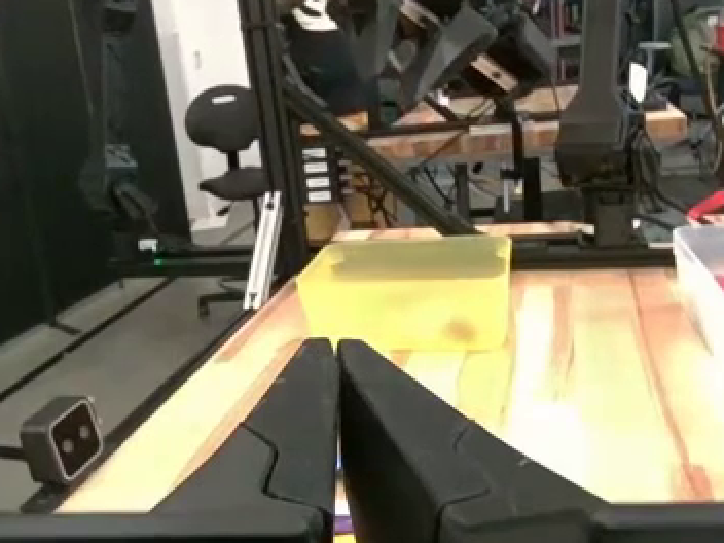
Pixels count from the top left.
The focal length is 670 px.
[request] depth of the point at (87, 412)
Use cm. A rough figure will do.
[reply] about 45 cm
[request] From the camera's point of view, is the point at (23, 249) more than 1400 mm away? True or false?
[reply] true
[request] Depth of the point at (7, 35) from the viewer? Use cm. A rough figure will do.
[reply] about 255 cm
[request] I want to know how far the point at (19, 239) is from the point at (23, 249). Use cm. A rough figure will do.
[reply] about 5 cm
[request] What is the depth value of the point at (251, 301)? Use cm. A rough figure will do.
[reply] about 74 cm
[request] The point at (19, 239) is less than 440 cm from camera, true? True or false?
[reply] true
